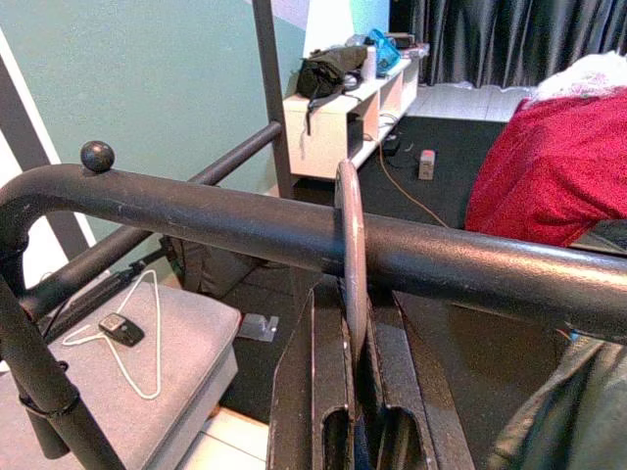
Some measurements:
distance from camera to the spot at pixel <168, 388> (cm):
72.3
the spot at pixel <70, 204> to the spot at pixel <346, 209> dist (cm):
9.9
measured distance the spot at pixel <360, 264> to the spot at pixel <87, 330> (cm):
92.3
farther target (the spot at pixel <70, 204>, the spot at pixel <360, 264>):
spot at pixel <70, 204>
the spot at pixel <87, 330> depth (from camera) (cm):
83.4
larger camera distance the spot at pixel <346, 209> or the spot at pixel <184, 393>:
spot at pixel <184, 393>
